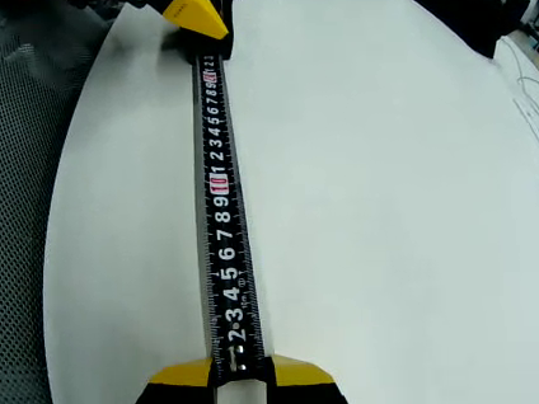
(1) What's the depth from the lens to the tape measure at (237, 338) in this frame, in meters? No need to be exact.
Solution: 0.12
